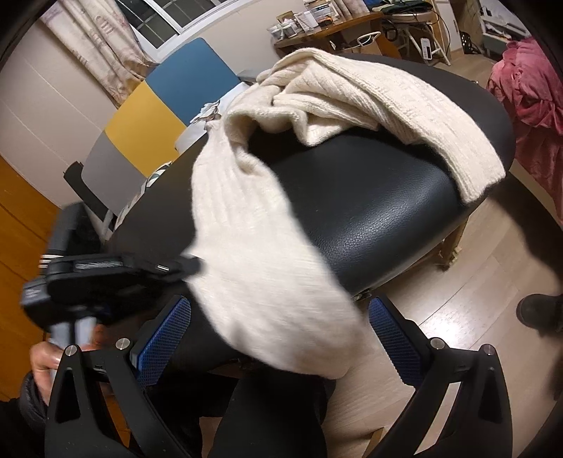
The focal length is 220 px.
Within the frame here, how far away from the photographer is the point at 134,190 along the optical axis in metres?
1.065

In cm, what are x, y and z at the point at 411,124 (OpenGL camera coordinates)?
(12.5, 10.3, -15.3)

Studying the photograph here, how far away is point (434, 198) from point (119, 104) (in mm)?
1526

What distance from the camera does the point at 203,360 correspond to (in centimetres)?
19.7

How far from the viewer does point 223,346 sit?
18.8cm

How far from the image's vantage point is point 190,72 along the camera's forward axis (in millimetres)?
802

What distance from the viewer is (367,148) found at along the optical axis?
0.203 metres

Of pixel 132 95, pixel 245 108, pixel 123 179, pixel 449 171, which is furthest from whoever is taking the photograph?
pixel 123 179

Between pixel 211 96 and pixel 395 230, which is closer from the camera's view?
pixel 395 230

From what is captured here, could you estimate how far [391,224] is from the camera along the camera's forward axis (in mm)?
159

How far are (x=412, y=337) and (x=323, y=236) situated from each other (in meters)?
0.121

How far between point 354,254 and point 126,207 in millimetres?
1235

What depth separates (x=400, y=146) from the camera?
0.181 meters

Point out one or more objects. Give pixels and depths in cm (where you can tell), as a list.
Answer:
- cluttered wooden desk (334, 28)
- black padded table (380, 211): 16.5 cm
- cream ribbed knit sweater (352, 94): 18.5 cm

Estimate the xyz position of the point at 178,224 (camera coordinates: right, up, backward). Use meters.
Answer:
(-0.174, 0.020, -0.357)

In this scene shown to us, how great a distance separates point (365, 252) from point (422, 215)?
0.060m

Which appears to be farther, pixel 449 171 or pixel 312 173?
pixel 312 173

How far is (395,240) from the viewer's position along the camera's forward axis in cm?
15.8
